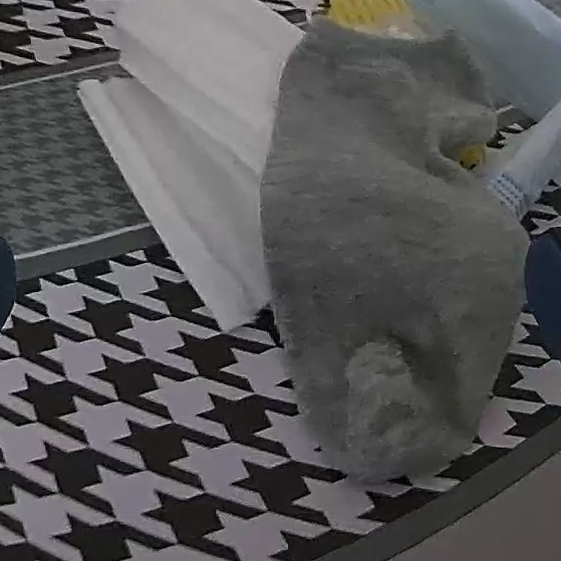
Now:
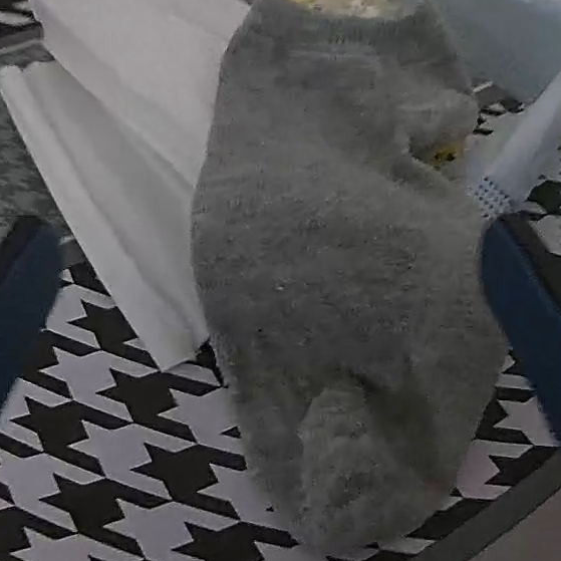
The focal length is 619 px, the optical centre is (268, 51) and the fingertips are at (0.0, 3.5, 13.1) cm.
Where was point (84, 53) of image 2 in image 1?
[161, 68]
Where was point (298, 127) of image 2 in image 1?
[347, 126]
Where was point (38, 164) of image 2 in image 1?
[118, 163]
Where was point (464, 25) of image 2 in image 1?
[486, 53]
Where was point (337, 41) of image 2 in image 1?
[378, 58]
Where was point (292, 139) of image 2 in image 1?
[342, 134]
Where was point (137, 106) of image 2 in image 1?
[209, 110]
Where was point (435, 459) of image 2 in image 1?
[460, 406]
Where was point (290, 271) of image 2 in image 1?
[341, 235]
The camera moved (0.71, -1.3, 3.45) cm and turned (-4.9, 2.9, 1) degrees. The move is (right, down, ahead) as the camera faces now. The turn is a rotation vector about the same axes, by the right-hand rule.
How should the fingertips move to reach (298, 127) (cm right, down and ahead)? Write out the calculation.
Same point in image 1: (347, 126)
Lens distortion: small
Without the rotation = (347, 126) rotated by (4.9, -2.9, -1) degrees = (316, 71)
Parallax in y = 71 - 127 = -56 px
Pixels from centre = 71 - 51 = 20 px
Depth = (focal length * move down - pixels from centre * move ahead) / parallax = (619 * (-1.3) - 20 * 3.45) / (-56) = (-804.7 - 69) / (-56) = -873.7 / (-56) = 15.6 cm
Right of the camera = (x - centre x) * depth / focal length = (298 - 268) * 15.6 / 619 = 0.8 cm
Down from the camera = (y - centre y) * depth / focal length = (127 - 51) * 15.6 / 619 = 1.9 cm
Offset = (right, down, depth) - fingertips = (0.8, 1.9, 15.6) - (0.0, 3.5, 13.1) = (0.8, -1.6, 2.5) cm
Between the fingers? no
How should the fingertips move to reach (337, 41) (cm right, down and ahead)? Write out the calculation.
Same point in image 1: (378, 58)
Lens distortion: small
Without the rotation = (378, 58) rotated by (4.9, -2.9, -1) degrees = (346, 3)
Parallax in y = 3 - 41 = -38 px
Pixels from centre = 3 - 51 = -48 px
Depth = (focal length * move down - pixels from centre * move ahead) / parallax = (619 * (-1.3) - (-48) * 3.45) / (-38) = (-804.7 - (-165.6)) / (-38) = -639.1 / (-38) = 16.8 cm
Right of the camera = (x - centre x) * depth / focal length = (337 - 268) * 16.8 / 619 = 1.9 cm
Down from the camera = (y - centre y) * depth / focal length = (41 - 51) * 16.8 / 619 = -0.3 cm
Offset = (right, down, depth) - fingertips = (1.9, -0.3, 16.8) - (0.0, 3.5, 13.1) = (1.9, -3.8, 3.7) cm
Between the fingers? no
